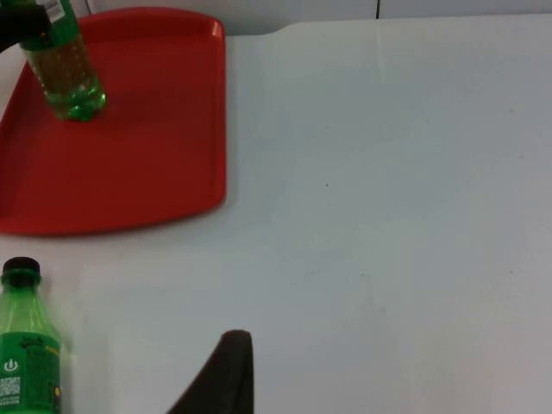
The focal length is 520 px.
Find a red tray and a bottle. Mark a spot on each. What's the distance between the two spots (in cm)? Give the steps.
Red tray: pixel (142, 164), depth ≈ 56.2 cm
Bottle: pixel (56, 55), depth ≈ 54.3 cm
Gap in the image plane ≈ 13.7 cm
Depth gap = 56.2 − 54.3 = 1.9 cm
Straight-line distance = √(gap in the image plane² + depth gap²) = √(13.7² + 1.9²) = 13.8 cm
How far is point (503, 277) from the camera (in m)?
0.447
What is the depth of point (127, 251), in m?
0.492
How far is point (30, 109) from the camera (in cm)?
63.3
